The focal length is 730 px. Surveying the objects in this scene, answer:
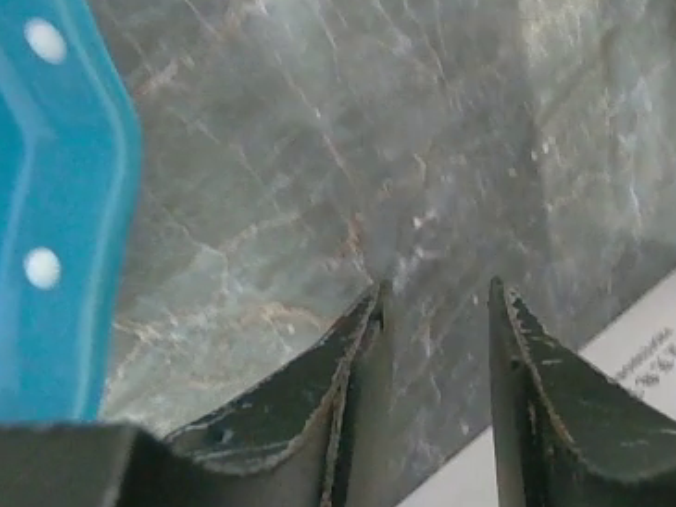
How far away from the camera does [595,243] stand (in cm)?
29.0

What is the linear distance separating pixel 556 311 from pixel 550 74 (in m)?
0.094

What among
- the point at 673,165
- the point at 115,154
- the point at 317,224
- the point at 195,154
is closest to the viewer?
the point at 115,154

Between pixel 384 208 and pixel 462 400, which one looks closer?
pixel 384 208

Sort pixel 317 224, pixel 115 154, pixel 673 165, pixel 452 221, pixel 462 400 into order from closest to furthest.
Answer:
pixel 115 154, pixel 317 224, pixel 452 221, pixel 462 400, pixel 673 165

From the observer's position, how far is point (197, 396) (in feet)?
0.596

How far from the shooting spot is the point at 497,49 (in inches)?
8.82

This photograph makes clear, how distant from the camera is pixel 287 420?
0.263 ft

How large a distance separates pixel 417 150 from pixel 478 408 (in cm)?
10.2

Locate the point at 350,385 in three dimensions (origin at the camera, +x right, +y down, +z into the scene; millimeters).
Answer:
(2, 16, 92)

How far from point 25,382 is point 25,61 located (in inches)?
2.17

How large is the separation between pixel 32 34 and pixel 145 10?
3.5 cm

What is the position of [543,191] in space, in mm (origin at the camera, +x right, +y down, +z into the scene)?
(75, -23, 257)

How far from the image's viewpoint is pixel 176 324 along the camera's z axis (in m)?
0.174

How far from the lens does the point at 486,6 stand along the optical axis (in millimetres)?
216

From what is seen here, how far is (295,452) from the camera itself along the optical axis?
2.59 inches

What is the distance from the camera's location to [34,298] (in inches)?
5.32

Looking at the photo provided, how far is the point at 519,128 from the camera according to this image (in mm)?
240

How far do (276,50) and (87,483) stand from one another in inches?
5.90

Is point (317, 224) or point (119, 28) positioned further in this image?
point (317, 224)

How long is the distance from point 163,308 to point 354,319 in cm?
6.7

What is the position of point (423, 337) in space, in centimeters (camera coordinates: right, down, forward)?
(2.7, 2.7, 23.1)

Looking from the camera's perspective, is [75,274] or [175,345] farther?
[175,345]
